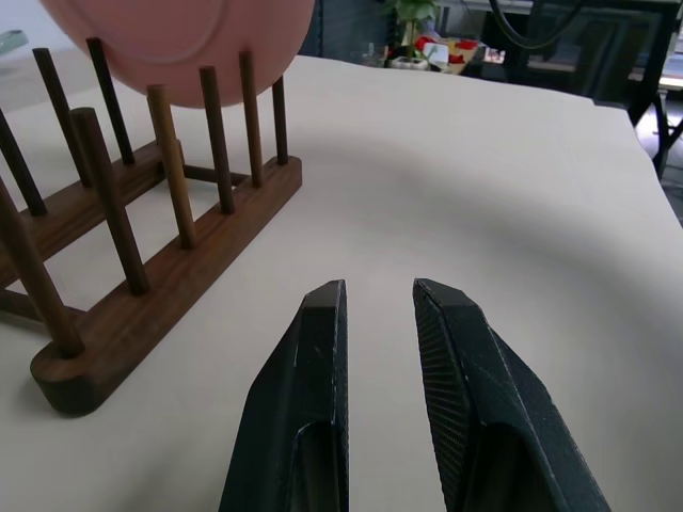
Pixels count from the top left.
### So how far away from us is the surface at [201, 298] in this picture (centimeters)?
21.3 centimeters.

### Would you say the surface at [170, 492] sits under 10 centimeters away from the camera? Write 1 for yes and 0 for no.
0

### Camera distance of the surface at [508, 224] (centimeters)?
28.3 centimeters.

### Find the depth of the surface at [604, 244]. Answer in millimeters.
271 millimeters.

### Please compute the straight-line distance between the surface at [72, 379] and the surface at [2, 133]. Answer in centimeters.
15.3 centimeters.

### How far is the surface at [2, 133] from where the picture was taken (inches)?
8.6 inches.

